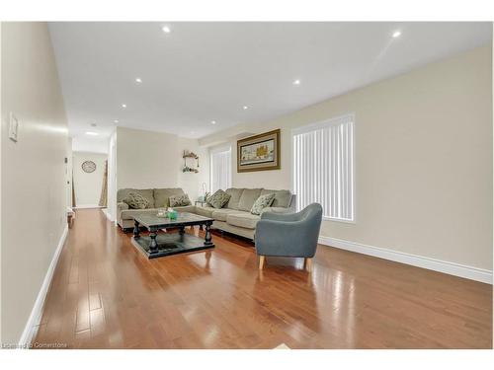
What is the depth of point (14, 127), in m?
1.193
